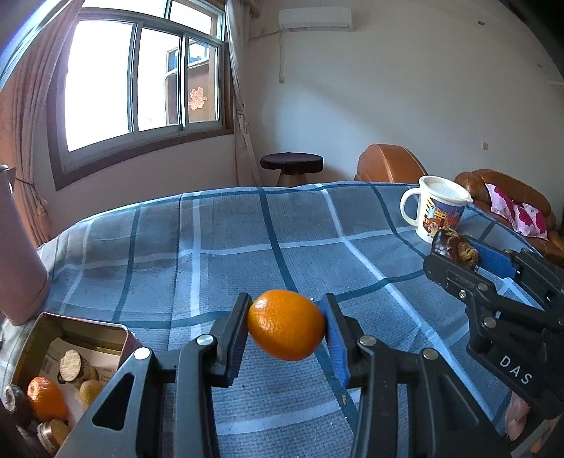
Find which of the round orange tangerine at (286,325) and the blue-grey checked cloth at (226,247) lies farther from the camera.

The blue-grey checked cloth.

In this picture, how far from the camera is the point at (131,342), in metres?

0.113 m.

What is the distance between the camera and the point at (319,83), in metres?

1.846 m.

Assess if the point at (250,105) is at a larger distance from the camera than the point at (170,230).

Yes.

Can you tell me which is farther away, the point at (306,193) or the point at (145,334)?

The point at (306,193).

